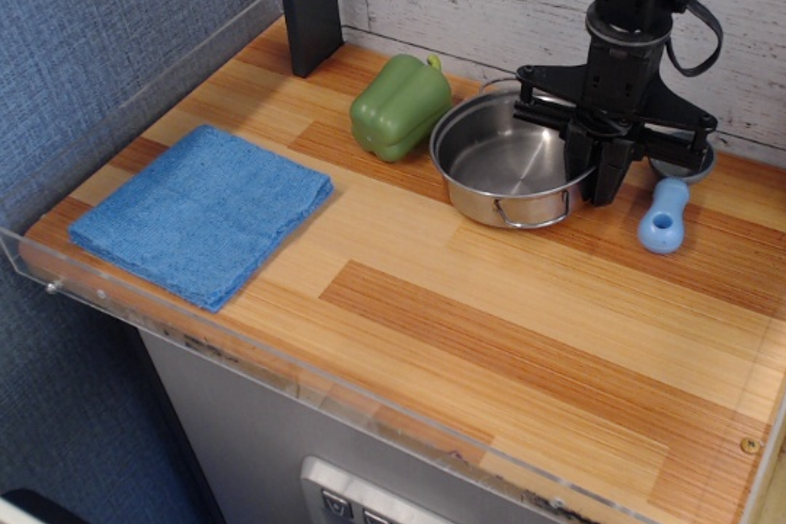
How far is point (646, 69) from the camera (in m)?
0.421
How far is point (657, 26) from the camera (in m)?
0.410
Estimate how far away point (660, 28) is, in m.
0.410
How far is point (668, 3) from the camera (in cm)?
39.4
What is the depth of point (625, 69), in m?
0.420
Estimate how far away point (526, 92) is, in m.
0.464
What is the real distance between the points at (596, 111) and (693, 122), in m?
0.048
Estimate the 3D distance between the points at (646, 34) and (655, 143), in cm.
6.6
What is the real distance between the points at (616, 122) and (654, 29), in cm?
6.4
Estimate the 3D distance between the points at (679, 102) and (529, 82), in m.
0.076
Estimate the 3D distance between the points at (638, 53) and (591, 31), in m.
0.024
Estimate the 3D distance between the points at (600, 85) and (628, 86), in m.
0.014
